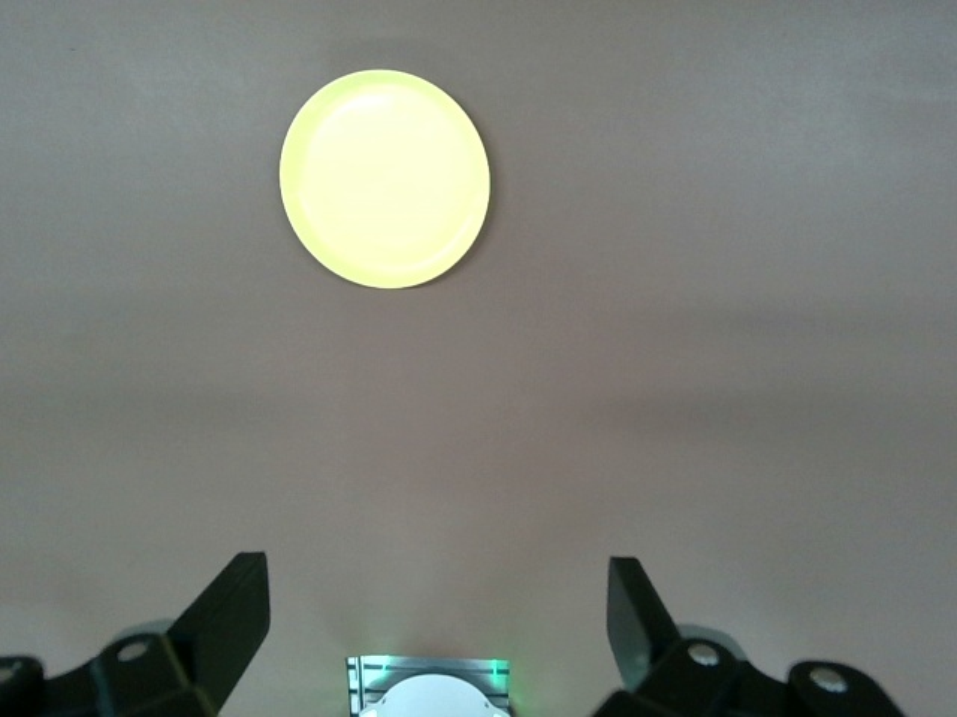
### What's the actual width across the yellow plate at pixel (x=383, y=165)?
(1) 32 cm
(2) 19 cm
(2)

